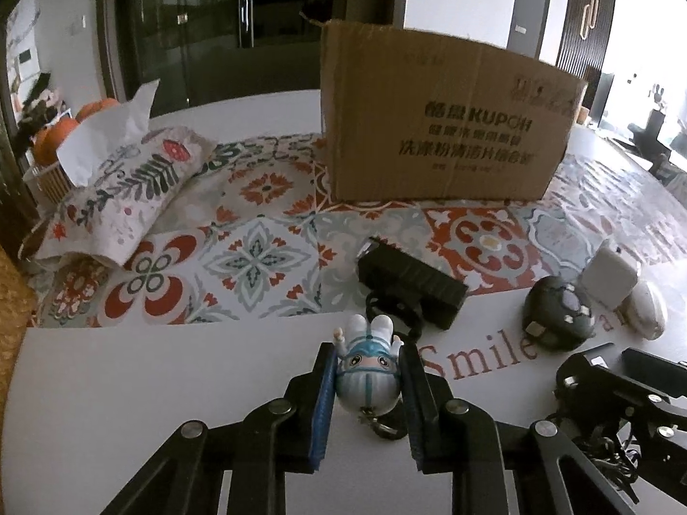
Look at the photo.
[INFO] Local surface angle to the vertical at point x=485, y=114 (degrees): 2
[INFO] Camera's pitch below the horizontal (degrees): 45
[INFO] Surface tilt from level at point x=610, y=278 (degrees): 87
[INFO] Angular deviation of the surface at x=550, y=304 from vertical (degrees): 81
